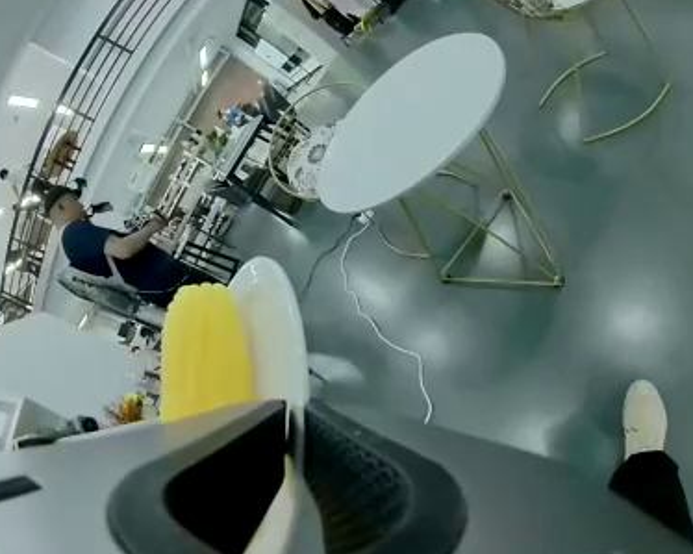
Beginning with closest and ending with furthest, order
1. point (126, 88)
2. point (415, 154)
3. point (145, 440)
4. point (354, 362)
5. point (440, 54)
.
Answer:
point (145, 440) → point (415, 154) → point (440, 54) → point (354, 362) → point (126, 88)

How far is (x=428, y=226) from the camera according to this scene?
1237 mm

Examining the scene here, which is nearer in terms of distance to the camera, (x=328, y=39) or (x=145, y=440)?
(x=145, y=440)

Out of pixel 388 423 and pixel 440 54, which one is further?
pixel 440 54

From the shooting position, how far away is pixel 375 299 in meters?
1.306

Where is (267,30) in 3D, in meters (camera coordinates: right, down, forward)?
(-1.387, -4.923, 4.302)

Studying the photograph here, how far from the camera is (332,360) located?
1.325 meters

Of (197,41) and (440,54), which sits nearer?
(440,54)

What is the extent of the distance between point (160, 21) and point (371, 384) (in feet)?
18.592

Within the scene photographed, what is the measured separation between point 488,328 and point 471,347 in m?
0.080

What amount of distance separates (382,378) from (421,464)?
108.2cm

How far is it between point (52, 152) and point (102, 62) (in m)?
1.754

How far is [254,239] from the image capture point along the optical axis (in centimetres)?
296.9

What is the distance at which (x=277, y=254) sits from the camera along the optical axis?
2.352 metres

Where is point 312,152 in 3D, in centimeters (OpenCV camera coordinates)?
(-13.8, -53.9, 114.3)

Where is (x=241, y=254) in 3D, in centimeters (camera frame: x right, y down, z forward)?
(-121.1, -25.9, 308.8)

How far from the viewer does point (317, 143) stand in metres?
1.148

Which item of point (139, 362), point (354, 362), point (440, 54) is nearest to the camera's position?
point (440, 54)

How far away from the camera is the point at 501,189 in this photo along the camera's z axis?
1.036 m

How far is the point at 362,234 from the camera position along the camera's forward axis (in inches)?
62.66

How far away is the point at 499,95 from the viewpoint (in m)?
0.362

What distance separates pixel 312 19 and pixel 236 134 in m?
3.449

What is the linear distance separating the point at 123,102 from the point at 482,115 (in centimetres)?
529.6
